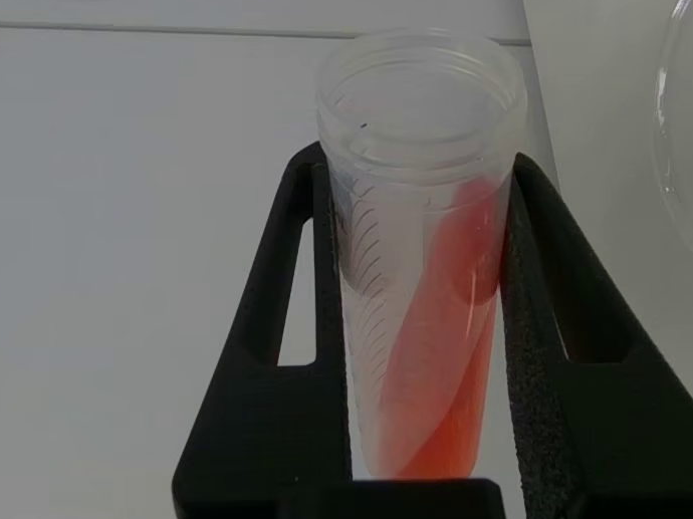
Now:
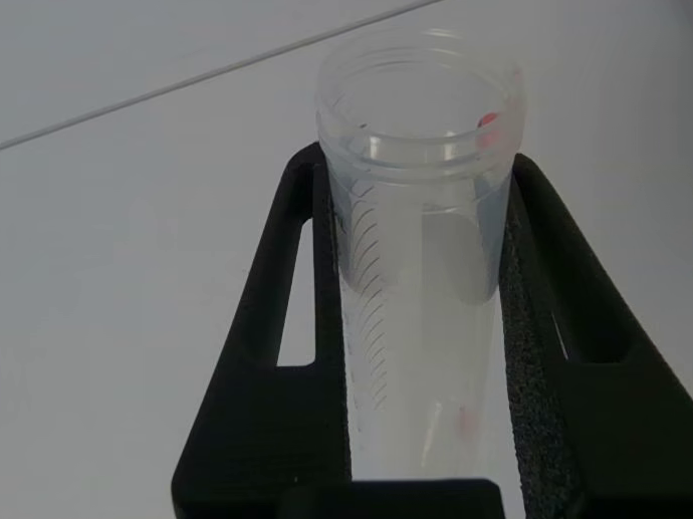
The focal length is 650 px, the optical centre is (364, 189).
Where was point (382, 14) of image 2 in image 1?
[283, 31]
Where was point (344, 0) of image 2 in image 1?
[252, 5]
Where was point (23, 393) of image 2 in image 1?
out of view
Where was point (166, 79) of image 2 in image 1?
[48, 15]
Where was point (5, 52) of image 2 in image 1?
out of view
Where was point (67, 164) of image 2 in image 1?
out of view
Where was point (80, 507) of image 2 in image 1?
out of view
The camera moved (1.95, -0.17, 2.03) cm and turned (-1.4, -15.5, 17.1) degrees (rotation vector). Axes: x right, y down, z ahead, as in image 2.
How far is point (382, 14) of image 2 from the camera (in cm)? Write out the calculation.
In image 1: (283, 31)
Lens distortion: small
Corrected for the turn = (283, 31) rotated by (1.4, 15.5, -17.1) degrees = (412, 20)
Parallax in x = 412 - 382 = 30 px
Pixels from centre = 412 - 364 = 48 px
Depth = (focal length * move right - pixels from centre * move ahead) / parallax = (650 * 1.95 - 48 * 2.03) / 30 = (1267.5 - 97.44) / 30 = 1170.06 / 30 = 39.0 cm
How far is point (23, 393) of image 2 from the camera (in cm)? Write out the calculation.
In image 1: out of view, so can't triangulate
Depth: about 38.4 cm
